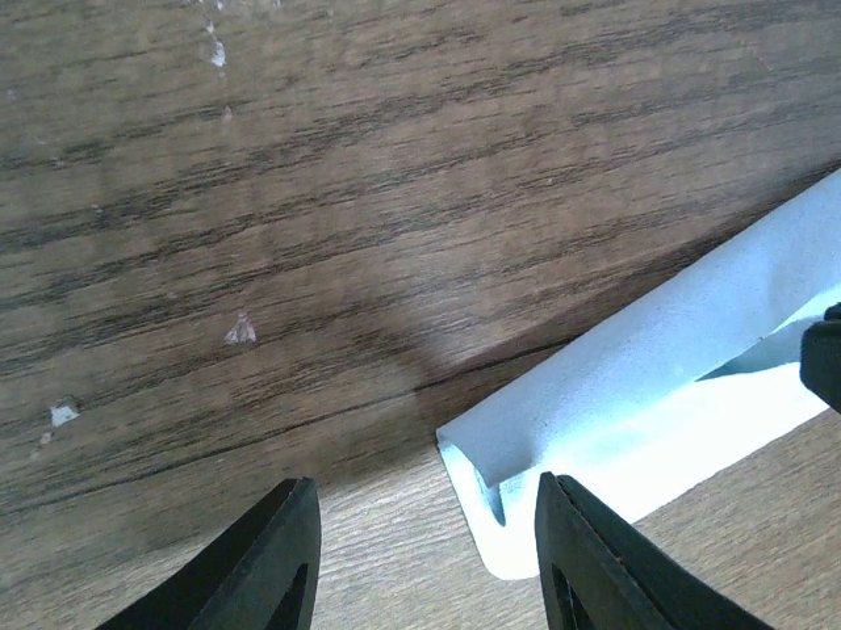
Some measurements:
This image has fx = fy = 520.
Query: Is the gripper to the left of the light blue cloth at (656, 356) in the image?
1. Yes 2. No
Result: 1
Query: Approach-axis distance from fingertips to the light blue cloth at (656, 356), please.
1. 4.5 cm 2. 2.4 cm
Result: 2
